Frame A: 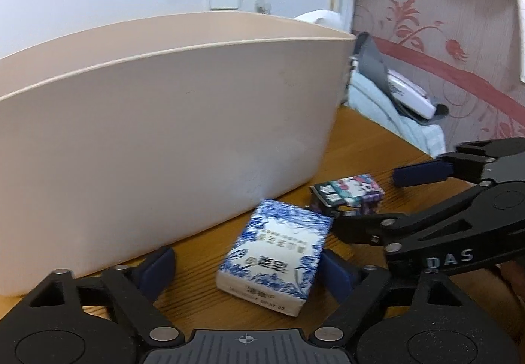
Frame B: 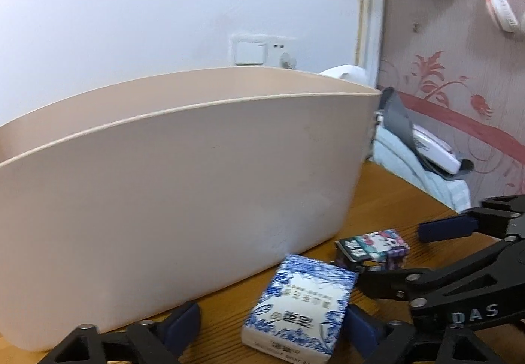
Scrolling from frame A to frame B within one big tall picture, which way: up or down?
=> up
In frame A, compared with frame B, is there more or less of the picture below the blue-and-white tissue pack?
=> more
